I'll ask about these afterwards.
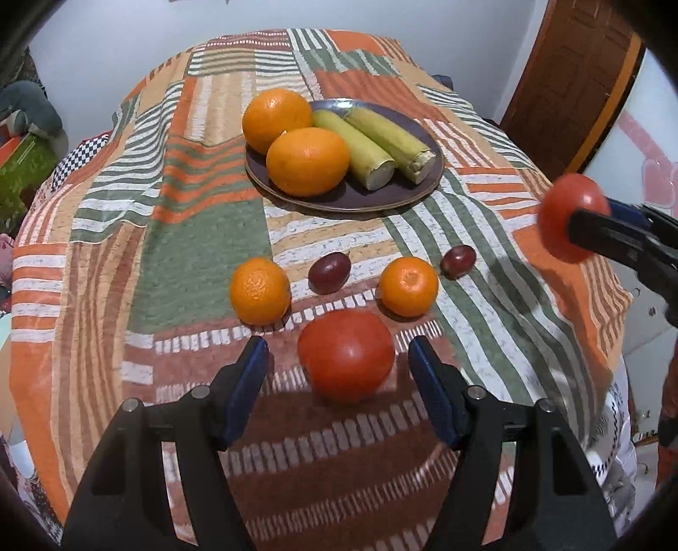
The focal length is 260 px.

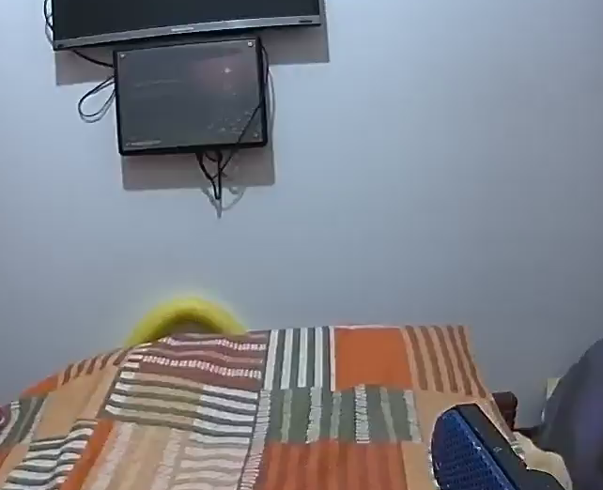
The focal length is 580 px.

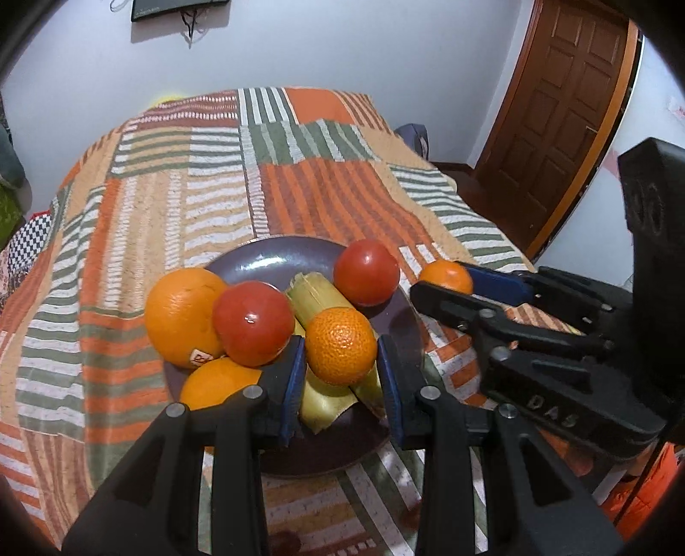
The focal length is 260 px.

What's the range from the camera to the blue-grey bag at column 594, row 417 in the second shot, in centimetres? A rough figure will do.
141 centimetres
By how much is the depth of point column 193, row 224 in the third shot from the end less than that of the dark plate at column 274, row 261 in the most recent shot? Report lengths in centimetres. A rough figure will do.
4 centimetres
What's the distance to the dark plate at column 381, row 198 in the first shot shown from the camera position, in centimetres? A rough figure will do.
20 centimetres
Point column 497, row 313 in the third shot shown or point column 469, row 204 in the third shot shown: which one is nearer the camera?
point column 497, row 313 in the third shot shown
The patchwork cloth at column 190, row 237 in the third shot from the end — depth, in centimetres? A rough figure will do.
18 centimetres
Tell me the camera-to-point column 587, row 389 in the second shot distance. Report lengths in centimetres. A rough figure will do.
146 centimetres
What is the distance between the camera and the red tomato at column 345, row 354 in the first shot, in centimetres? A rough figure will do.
11 centimetres
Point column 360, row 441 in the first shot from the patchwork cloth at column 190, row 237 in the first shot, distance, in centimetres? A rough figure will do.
18 centimetres
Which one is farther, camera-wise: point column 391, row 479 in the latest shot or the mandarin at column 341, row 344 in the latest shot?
point column 391, row 479 in the latest shot
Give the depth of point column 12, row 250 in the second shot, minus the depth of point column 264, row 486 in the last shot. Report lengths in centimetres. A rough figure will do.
143 centimetres
